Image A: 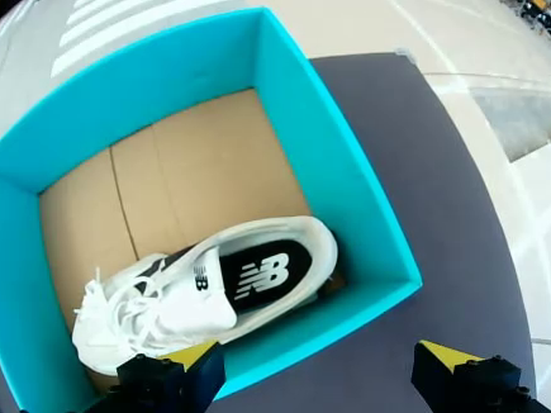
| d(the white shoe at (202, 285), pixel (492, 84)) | 265.2 centimeters |
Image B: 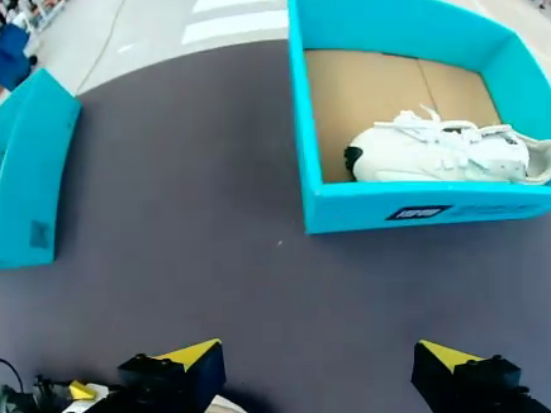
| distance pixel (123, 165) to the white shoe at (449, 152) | 41.5 centimeters |
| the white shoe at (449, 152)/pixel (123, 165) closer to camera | The white shoe at (449, 152) |
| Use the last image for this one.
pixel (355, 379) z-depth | 25.0 centimeters |
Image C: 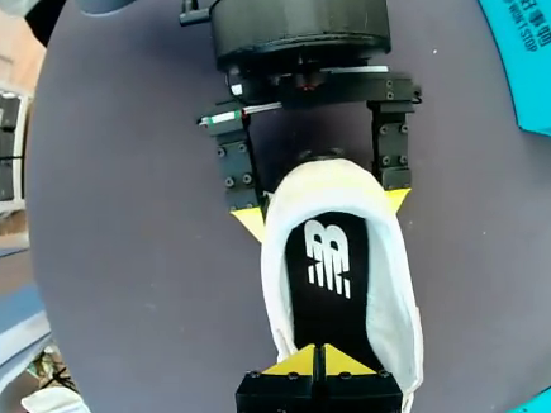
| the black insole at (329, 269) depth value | 17.8 centimeters |
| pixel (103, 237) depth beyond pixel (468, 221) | 4.1 centimeters |
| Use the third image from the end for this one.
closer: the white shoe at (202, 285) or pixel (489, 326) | The white shoe at (202, 285) |
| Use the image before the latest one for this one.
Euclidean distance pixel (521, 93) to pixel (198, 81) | 51.0 centimeters |
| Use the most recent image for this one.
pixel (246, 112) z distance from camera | 15.5 centimeters |
